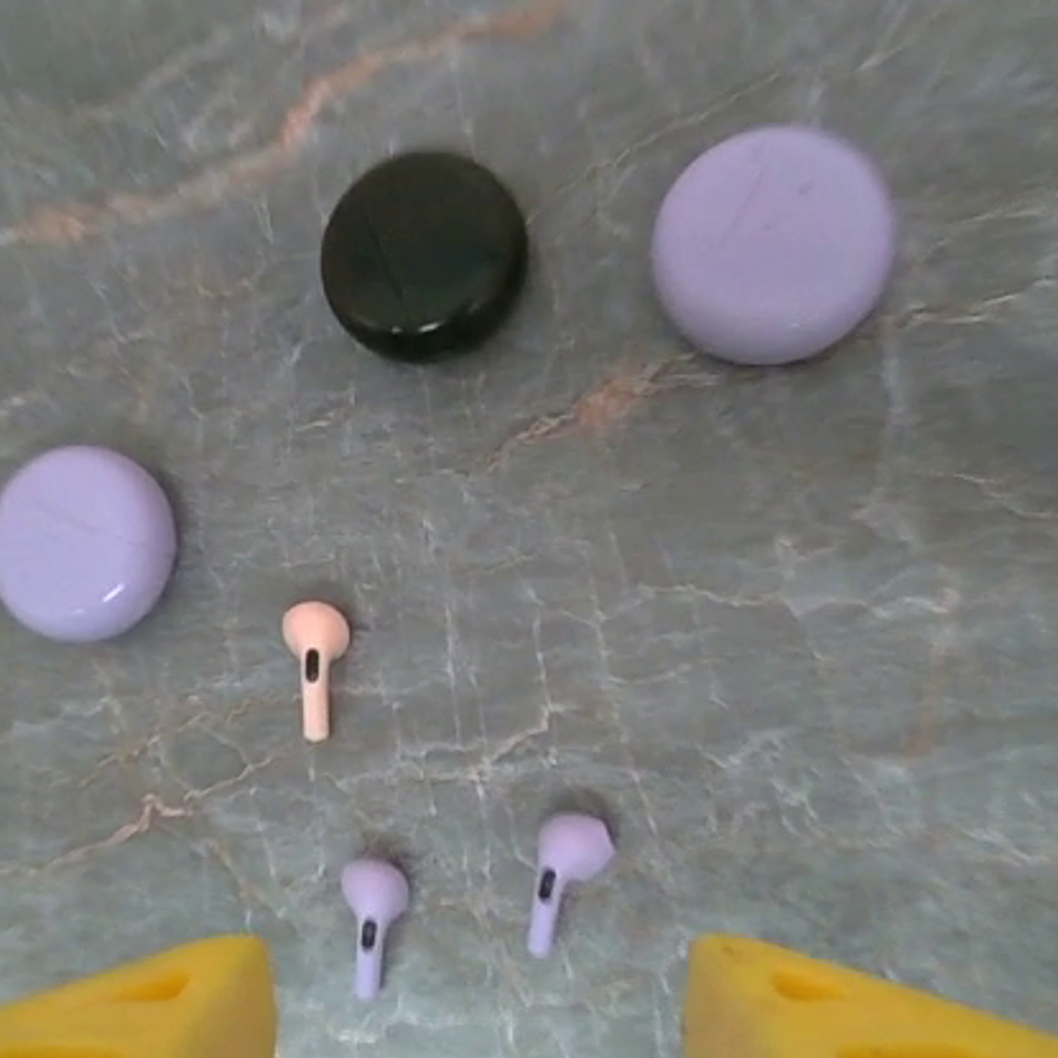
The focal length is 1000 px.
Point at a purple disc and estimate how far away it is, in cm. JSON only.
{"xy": [773, 246], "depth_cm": 20.3}
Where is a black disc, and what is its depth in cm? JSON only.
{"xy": [424, 253], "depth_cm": 22.4}
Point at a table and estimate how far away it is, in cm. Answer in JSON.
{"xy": [975, 638], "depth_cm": 20.6}
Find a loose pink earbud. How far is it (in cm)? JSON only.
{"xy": [314, 659], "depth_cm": 23.3}
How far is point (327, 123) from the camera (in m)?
0.256
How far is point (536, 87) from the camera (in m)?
0.241
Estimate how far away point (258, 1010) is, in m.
0.087
